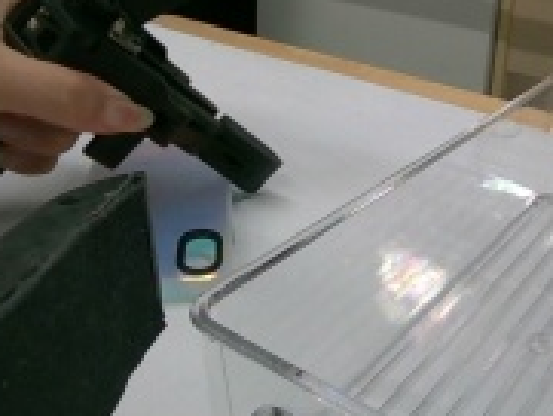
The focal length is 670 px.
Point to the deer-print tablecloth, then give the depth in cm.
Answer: can't see any deer-print tablecloth
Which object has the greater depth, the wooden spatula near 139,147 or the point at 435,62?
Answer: no wooden spatula in this image
Compared with the point at 337,270, is the point at 337,35 closer to the camera? Answer yes or no.
Answer: no
From where the camera stands, is the point at 288,26 or the point at 267,90 closer?
Answer: the point at 267,90
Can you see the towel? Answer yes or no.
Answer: no
Give the pixel coordinates of the tray.
Answer: 401,197
